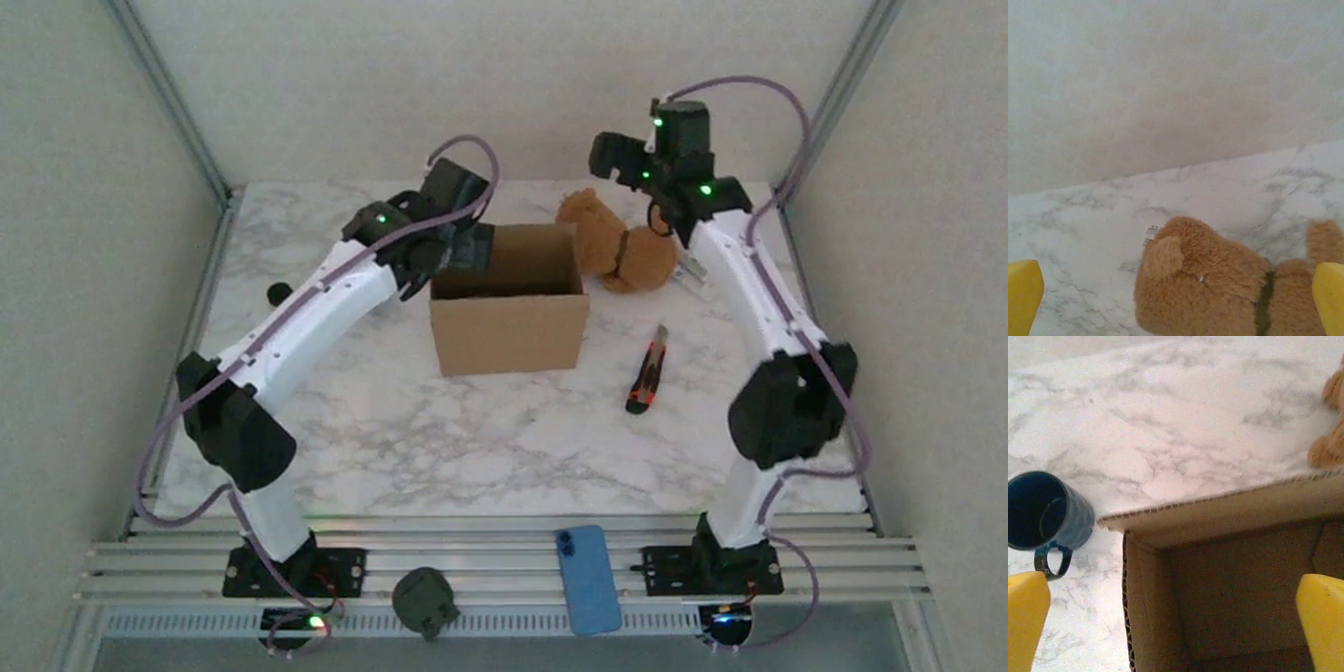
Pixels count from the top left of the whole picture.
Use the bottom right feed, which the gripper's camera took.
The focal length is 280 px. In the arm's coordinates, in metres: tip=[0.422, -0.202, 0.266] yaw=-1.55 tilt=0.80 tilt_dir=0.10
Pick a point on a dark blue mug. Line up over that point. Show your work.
Dark blue mug: at (1041, 512)
Where the gripper would land: (1190, 583)
Offset right in the image ≈ -0.202 m
Offset up in the image ≈ 0.091 m
Image right, in the arm's axes = (cos(yaw), sin(yaw)) = (cos(-1.55), sin(-1.55)) = (0.021, -1.000)
Image up, in the arm's axes = (-sin(yaw), cos(yaw)) = (1.000, 0.021)
Move = offset right × image right + offset up × image up = -0.202 × (0.021, -1.000) + 0.091 × (1.000, 0.021) = (0.087, 0.204) m
Goal = tip + move = (0.422, -0.202) + (0.087, 0.204) = (0.509, 0.002) m
Distance to move = √(0.087² + 0.204²) = 0.222 m
Lined up to begin with (within 0.02 m)? 0.222 ≥ 0.02, so no
